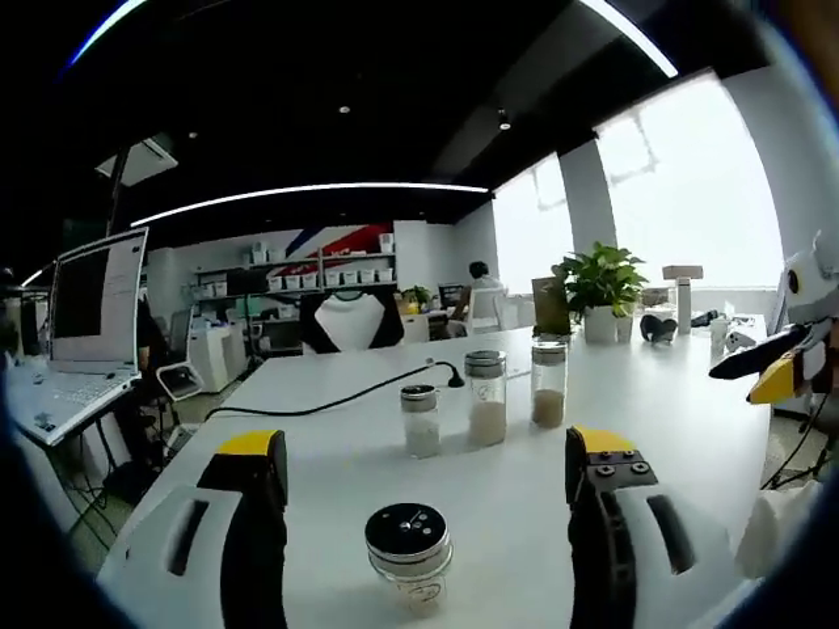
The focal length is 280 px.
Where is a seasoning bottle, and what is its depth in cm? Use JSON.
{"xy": [417, 399], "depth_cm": 31.0}
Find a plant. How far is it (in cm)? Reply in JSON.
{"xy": [604, 278], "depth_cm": 79.9}
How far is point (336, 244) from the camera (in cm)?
485.4
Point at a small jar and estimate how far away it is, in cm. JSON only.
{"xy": [488, 363], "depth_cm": 32.3}
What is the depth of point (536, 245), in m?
3.365
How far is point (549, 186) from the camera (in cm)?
294.3
